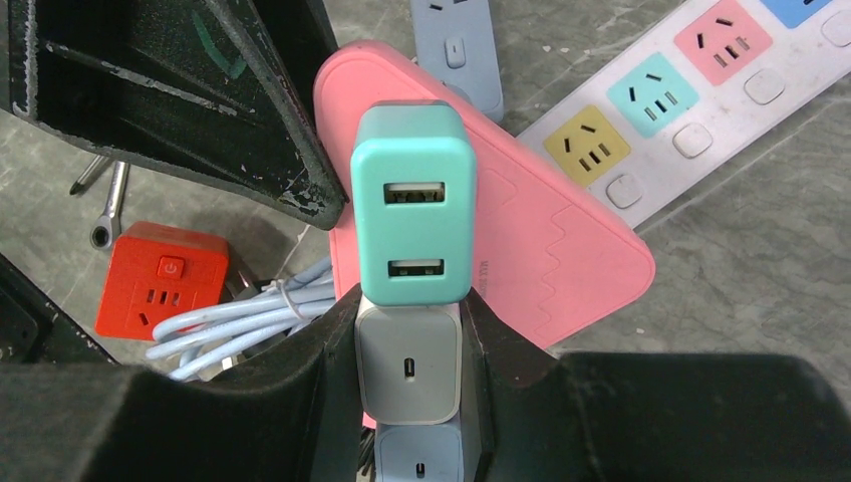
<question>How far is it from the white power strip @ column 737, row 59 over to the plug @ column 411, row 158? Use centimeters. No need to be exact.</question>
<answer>Around 21 cm.</answer>
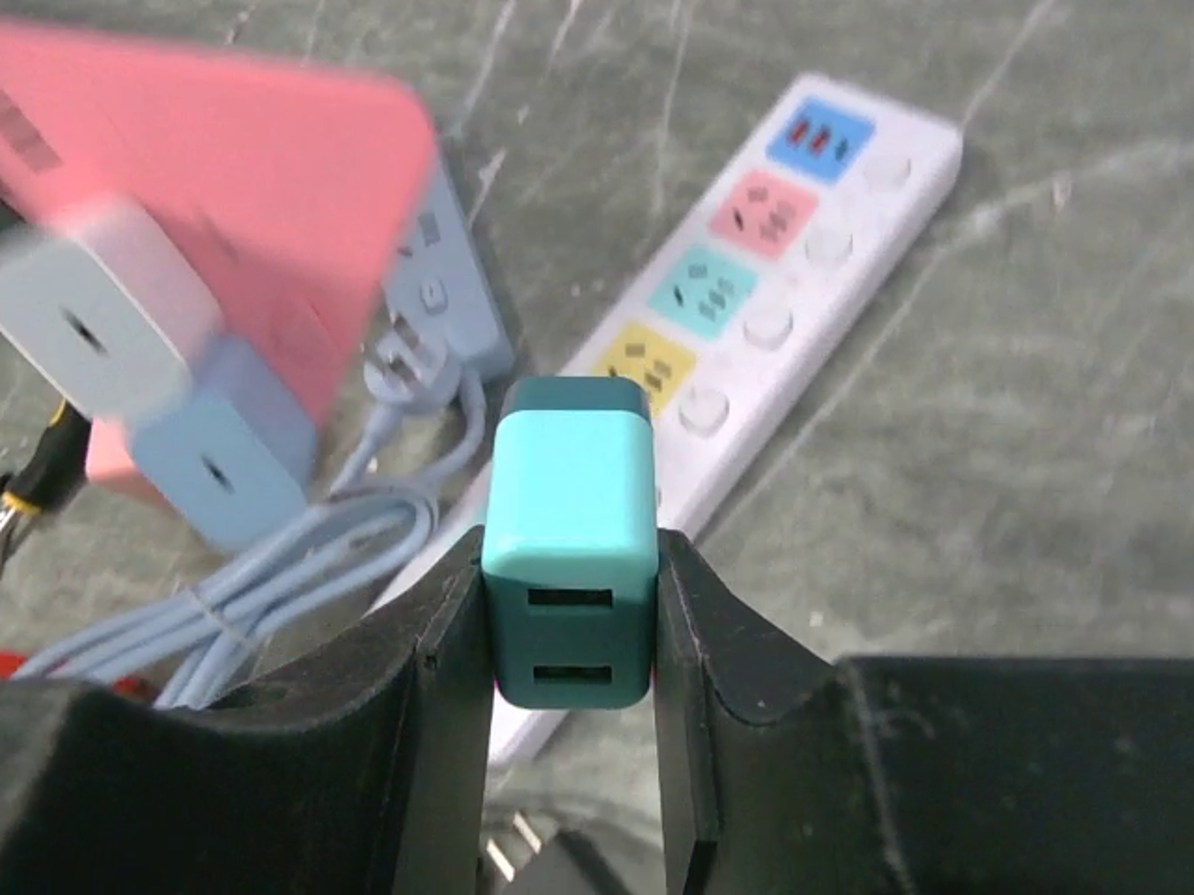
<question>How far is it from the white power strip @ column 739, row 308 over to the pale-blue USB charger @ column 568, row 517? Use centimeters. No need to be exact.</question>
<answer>Around 21 cm.</answer>
